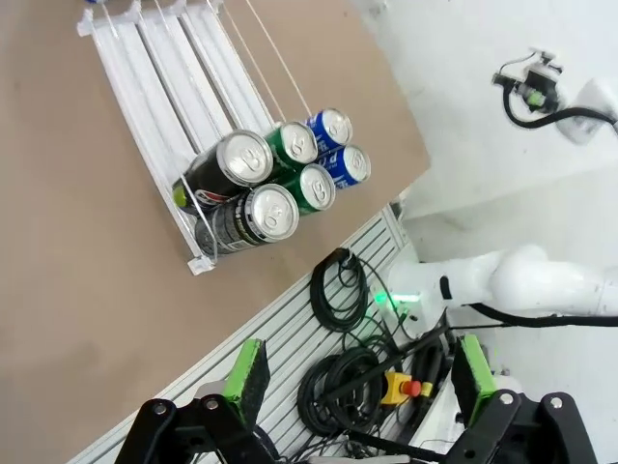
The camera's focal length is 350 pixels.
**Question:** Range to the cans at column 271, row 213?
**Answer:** 32.2 centimeters.

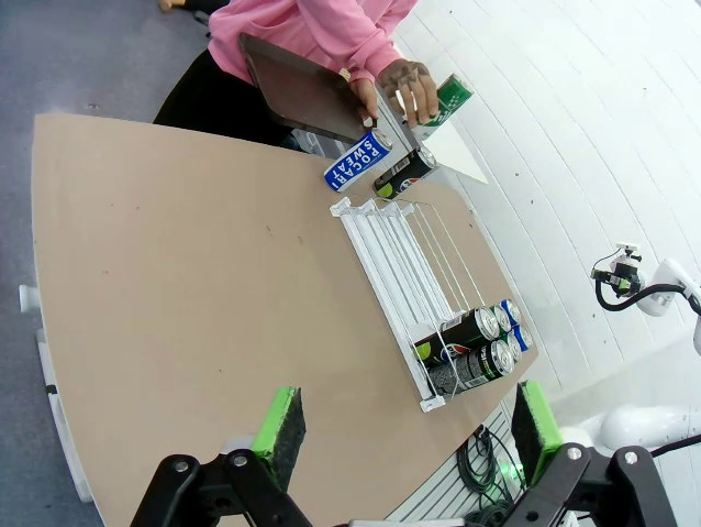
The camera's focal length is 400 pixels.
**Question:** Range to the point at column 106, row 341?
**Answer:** 32.6 centimeters.

